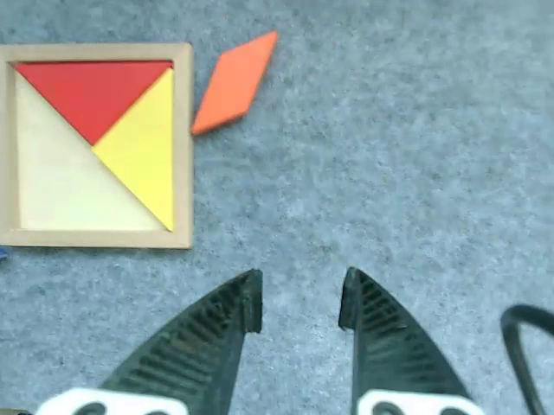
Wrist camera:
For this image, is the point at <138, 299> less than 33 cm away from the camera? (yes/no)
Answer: Yes.
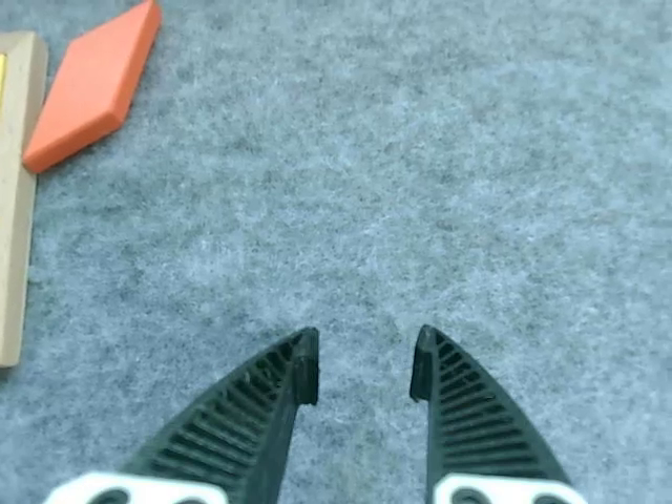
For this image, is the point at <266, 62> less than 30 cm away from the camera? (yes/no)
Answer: Yes.
